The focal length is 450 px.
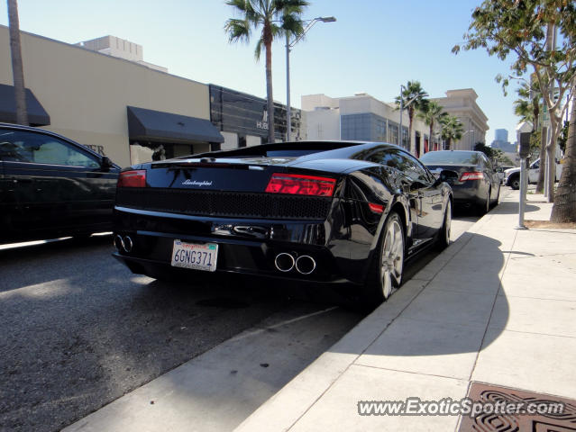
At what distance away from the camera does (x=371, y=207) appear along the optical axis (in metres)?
3.08

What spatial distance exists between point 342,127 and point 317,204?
54.2m

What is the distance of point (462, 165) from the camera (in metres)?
9.65

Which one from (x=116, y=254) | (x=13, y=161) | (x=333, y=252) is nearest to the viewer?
(x=333, y=252)

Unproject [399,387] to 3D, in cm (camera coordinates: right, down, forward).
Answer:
(53, 81, 211)

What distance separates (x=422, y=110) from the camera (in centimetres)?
5428

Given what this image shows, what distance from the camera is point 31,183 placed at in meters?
5.11

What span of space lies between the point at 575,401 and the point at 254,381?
60.0 inches

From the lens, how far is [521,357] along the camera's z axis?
7.90 ft

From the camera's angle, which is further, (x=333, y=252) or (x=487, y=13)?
(x=487, y=13)

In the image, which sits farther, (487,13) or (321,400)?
(487,13)

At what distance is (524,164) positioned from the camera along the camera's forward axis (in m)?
7.45

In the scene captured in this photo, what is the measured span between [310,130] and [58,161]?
54.7 metres

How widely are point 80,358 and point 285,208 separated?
5.02 ft

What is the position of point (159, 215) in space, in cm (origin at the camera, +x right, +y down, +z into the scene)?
(-92, 0, 320)

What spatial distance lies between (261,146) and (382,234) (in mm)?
1610

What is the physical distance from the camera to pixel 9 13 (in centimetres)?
1173

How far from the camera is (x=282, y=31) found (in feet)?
71.0

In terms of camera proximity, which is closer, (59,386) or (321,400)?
(321,400)

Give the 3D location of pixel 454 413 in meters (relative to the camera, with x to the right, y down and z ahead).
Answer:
(0.70, 0.83, 1.88)

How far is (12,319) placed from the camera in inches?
130

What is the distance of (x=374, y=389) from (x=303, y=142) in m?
2.47

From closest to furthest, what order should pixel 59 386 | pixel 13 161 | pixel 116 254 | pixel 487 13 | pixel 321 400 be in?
1. pixel 321 400
2. pixel 59 386
3. pixel 116 254
4. pixel 13 161
5. pixel 487 13
